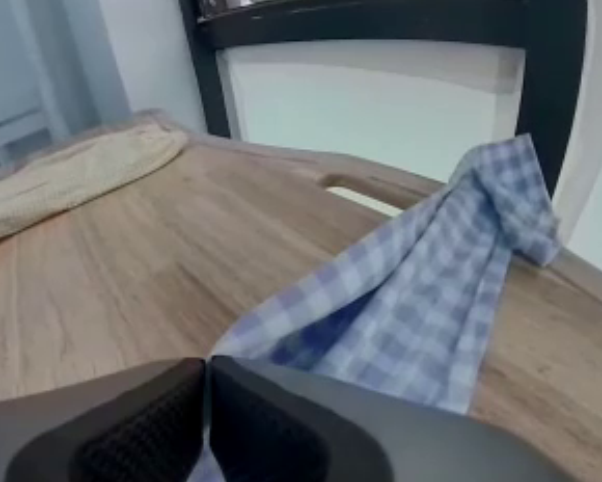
[request] Give me the range from the camera to the spot at (281, 150). [centimetres]
[reply] approximately 39.2 centimeters
[request] How far away does the spot at (237, 244) sit from the point where this was shot, in centimetres?
[reply] approximately 24.9 centimeters
[request] The spot at (113, 426) — depth, in centimetres?
[reply] approximately 6.0 centimeters
[request] Please tell me whether the spot at (397, 40) or the spot at (243, 221) is farther from the camera.
[reply] the spot at (397, 40)
[request] Please compare the spot at (358, 17) and the spot at (86, 269) and say which is nearer to the camera.
[reply] the spot at (86, 269)
